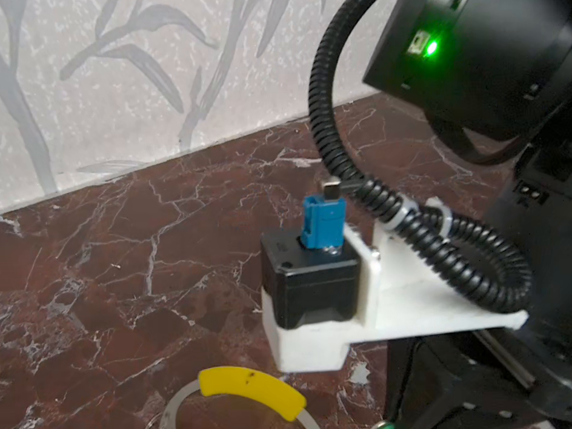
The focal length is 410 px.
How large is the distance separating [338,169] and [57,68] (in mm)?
450

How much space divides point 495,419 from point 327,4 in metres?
0.573

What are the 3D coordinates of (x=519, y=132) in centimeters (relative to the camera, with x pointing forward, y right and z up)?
(16.8, 8.2, 2.7)

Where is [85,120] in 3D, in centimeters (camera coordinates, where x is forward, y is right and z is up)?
(50.7, -26.9, 11.7)

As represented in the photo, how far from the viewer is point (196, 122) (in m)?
0.605

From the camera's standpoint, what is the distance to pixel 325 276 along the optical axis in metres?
0.145

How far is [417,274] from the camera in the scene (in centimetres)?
16.4

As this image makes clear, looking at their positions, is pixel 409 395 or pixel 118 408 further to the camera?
pixel 118 408

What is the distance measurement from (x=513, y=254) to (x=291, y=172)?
0.394 m

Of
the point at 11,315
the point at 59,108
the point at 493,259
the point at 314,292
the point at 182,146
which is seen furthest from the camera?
the point at 182,146

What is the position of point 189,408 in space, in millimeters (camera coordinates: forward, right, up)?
(307, -77, -142)

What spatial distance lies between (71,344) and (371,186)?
12.44 inches

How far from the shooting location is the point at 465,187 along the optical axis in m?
0.539

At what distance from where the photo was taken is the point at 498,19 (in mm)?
150

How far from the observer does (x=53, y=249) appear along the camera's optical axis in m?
0.422

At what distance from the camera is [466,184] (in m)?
0.545

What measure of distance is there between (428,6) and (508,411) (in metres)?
0.161

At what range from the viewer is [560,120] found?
0.570 feet

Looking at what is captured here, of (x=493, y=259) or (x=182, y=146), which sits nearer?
(x=493, y=259)

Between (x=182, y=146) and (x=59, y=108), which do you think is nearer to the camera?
(x=59, y=108)

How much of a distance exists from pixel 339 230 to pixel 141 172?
1.467 feet

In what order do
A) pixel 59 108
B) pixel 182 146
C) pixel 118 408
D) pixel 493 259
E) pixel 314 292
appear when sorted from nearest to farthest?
1. pixel 314 292
2. pixel 493 259
3. pixel 118 408
4. pixel 59 108
5. pixel 182 146

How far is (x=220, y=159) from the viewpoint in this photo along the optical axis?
0.567 meters
